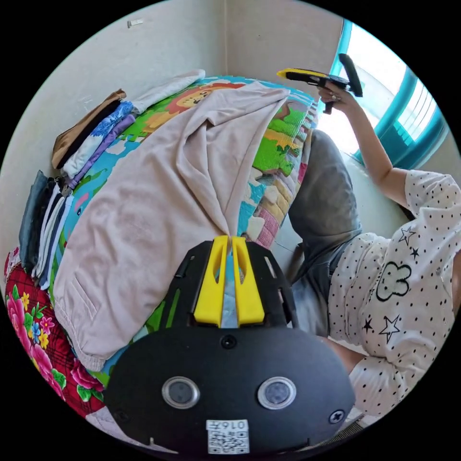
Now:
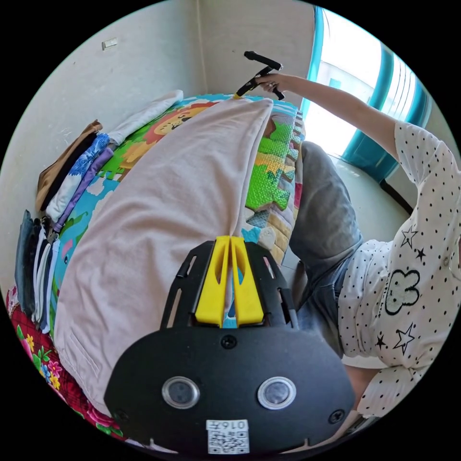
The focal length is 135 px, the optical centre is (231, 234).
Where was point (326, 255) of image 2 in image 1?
[324, 233]
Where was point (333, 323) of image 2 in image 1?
[324, 299]
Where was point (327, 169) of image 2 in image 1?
[333, 156]
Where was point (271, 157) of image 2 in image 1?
[281, 135]
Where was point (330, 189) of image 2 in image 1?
[333, 174]
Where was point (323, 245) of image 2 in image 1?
[322, 224]
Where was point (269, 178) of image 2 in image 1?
[278, 150]
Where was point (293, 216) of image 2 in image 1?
[295, 188]
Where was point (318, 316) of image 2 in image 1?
[310, 290]
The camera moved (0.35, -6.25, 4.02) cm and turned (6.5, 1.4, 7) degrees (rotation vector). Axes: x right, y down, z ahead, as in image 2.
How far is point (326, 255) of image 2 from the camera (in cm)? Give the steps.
Same point in image 1: (324, 233)
Lens distortion: too large to triangulate
Depth by eye ≈ 39.4 cm
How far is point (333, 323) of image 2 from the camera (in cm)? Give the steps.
Same point in image 1: (324, 299)
Lens distortion: too large to triangulate
Depth by eye ≈ 28.3 cm
